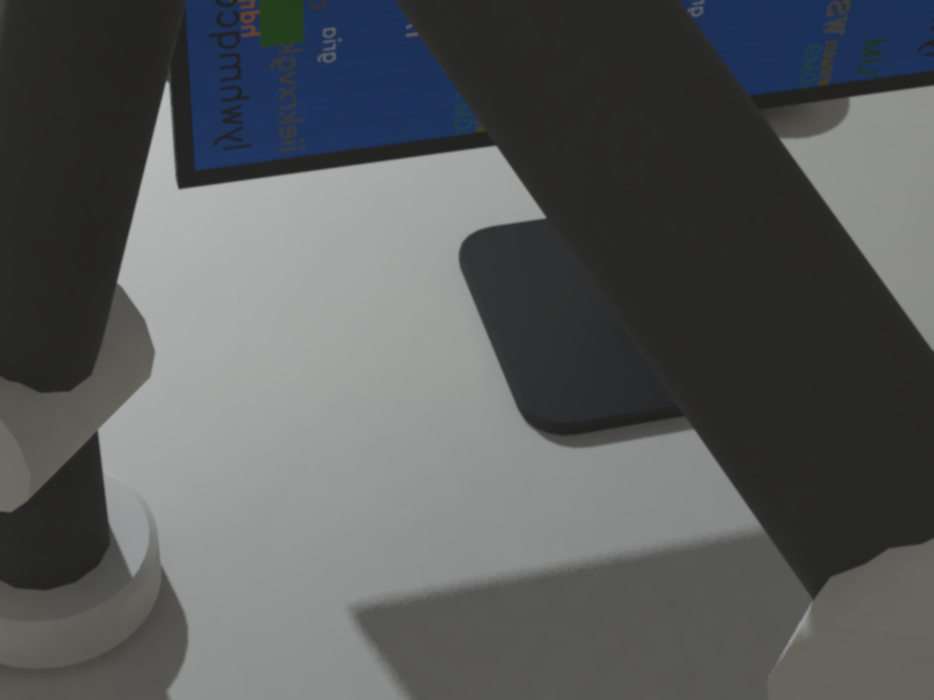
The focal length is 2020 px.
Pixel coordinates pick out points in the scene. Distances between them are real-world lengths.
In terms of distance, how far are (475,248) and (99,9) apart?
520 mm

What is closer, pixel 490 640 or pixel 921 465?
pixel 921 465

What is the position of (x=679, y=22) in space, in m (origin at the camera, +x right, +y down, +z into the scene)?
(0.056, -0.086, 0.532)

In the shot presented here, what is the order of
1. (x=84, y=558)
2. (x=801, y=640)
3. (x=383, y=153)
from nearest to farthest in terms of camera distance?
(x=801, y=640)
(x=84, y=558)
(x=383, y=153)

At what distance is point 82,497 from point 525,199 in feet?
1.333

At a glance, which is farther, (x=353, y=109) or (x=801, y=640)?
(x=353, y=109)

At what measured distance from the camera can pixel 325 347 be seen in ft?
3.732

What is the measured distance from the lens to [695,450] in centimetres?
109.4

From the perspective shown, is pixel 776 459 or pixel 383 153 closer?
pixel 776 459

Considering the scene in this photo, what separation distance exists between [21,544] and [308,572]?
15.3 centimetres

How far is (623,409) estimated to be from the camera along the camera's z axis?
43.28 inches

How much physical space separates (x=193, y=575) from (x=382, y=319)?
21.2 centimetres

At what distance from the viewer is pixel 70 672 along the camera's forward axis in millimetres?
969

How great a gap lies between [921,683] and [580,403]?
623mm

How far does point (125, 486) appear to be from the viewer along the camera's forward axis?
1.009 m

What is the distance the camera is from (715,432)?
52.4 centimetres

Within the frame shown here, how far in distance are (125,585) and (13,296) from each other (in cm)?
20.4

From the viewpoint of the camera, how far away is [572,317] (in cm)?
115.0

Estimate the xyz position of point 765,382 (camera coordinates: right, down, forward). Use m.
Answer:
(0.075, 0.008, 0.509)

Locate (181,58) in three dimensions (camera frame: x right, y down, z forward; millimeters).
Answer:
(-135, -138, 955)

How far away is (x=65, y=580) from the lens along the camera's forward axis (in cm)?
96.1

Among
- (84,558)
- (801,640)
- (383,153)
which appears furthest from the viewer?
(383,153)

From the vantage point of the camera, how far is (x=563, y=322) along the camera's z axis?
3.764 feet
